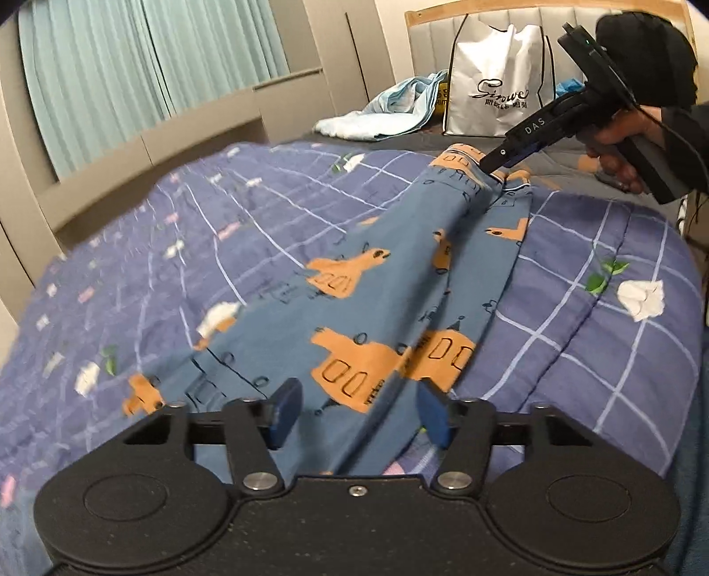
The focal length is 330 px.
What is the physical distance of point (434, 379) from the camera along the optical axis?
0.177 m

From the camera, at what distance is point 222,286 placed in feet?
1.108

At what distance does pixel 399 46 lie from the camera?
1735 mm

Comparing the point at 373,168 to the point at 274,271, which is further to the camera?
the point at 373,168

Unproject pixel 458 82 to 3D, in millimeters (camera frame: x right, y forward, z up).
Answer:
(258, 687, 581)

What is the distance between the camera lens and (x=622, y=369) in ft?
0.505

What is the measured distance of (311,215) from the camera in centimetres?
42.2

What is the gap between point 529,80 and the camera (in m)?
0.601

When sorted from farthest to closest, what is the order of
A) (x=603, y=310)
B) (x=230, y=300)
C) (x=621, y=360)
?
(x=230, y=300), (x=603, y=310), (x=621, y=360)

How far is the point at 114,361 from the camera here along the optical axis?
29.5cm

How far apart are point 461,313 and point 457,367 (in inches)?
1.73

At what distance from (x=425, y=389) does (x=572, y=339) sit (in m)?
0.126

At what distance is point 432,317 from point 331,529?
0.567ft

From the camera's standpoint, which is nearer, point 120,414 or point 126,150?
point 120,414

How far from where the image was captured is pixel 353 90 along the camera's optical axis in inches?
73.21

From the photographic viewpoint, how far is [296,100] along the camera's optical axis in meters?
1.704

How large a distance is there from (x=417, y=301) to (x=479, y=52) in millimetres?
797

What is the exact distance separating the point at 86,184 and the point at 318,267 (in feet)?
5.898

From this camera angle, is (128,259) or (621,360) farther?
(128,259)

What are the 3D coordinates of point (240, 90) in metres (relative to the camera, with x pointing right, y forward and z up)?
(-0.673, 1.504, 1.226)

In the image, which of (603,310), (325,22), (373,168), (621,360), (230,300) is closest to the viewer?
(621,360)

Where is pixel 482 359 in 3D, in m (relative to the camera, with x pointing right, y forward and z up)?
(0.073, 0.185, -0.031)

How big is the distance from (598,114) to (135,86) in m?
2.411
